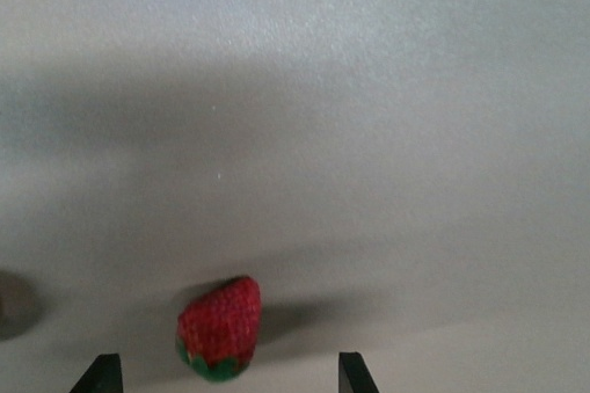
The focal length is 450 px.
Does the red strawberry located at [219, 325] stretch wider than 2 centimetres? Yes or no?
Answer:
Yes
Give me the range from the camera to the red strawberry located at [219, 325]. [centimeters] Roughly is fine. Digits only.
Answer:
17
